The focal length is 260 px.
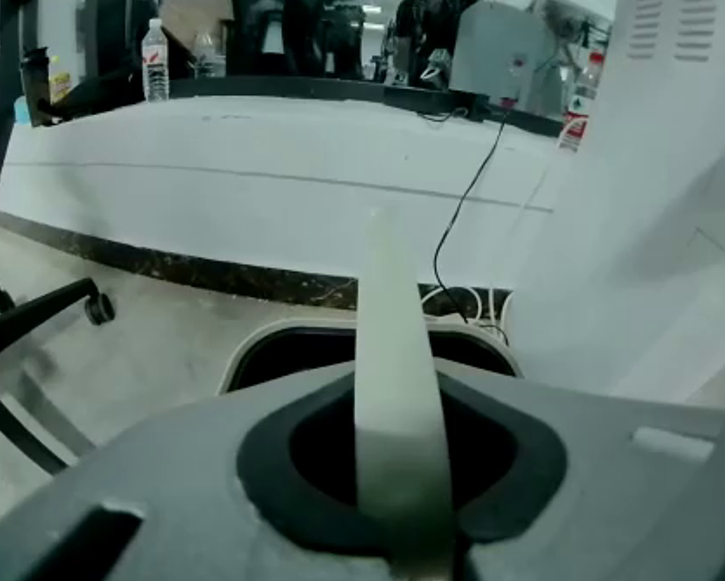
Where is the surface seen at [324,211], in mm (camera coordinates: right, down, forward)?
(-66, -130, 423)

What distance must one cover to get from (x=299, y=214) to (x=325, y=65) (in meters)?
0.52

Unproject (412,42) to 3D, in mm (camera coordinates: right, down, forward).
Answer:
(123, -665, 504)

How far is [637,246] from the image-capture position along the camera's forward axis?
7.68 inches

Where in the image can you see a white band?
(397, 366)

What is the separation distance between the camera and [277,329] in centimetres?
27.2

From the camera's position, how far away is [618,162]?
0.21m

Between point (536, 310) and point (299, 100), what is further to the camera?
point (299, 100)

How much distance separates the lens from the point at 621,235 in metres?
0.22

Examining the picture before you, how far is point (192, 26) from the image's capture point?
19.42 inches

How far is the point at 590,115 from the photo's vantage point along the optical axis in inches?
9.59

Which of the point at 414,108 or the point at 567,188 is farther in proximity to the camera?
the point at 414,108

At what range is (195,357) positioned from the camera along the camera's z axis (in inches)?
18.79

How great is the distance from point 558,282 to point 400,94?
448mm

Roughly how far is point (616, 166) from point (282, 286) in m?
0.60

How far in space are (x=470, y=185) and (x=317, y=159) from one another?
240mm

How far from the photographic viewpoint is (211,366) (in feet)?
1.55
